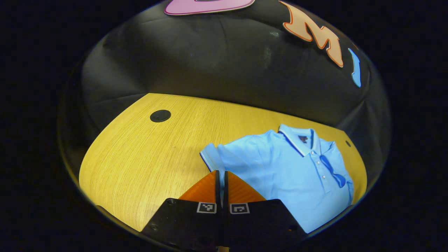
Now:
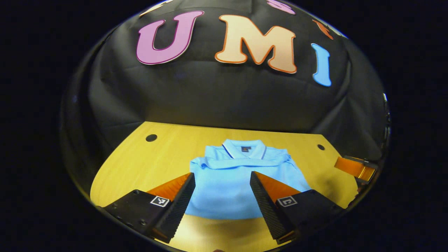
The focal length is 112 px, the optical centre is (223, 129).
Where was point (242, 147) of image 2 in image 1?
[299, 137]
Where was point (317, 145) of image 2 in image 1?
[345, 141]
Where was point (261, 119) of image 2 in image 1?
[309, 106]
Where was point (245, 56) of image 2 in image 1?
[310, 37]
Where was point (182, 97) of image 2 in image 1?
[224, 57]
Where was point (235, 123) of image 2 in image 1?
[283, 105]
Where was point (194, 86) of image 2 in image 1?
[248, 47]
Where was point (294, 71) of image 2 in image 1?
[342, 66]
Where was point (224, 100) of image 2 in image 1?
[281, 74]
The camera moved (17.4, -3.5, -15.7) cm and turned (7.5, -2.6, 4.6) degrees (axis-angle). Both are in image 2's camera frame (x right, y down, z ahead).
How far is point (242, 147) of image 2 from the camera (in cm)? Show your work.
Same point in image 1: (299, 137)
Lens distortion: too large to triangulate
Depth by eye ≈ 41.9 cm
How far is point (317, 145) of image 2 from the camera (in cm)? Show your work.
Same point in image 1: (345, 141)
Lens distortion: too large to triangulate
Depth by eye ≈ 44.8 cm
